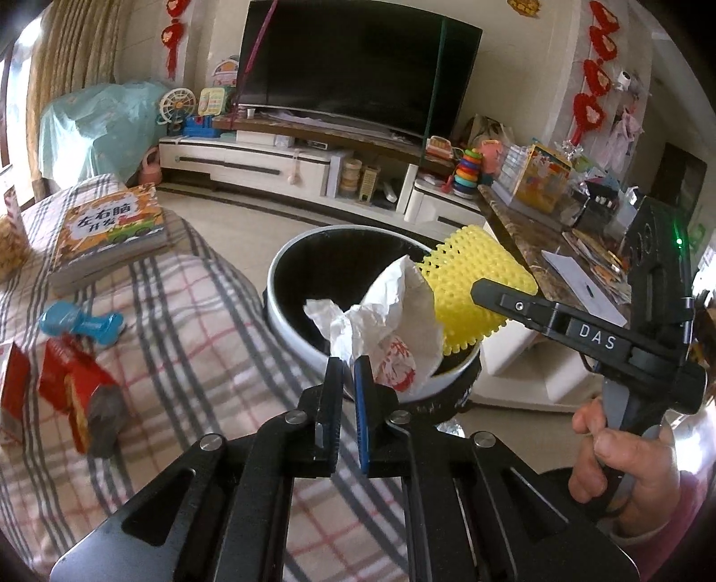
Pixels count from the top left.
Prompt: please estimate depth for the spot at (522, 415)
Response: 0.675 m

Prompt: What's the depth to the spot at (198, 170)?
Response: 1.338 m

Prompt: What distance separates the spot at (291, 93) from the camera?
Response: 1.151 m

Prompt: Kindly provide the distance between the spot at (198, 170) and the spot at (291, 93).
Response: 0.692 m

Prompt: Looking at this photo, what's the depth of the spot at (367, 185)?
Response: 1.283 m

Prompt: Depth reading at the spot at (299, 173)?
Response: 1.244 m

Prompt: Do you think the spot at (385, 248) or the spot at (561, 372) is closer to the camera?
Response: the spot at (385, 248)

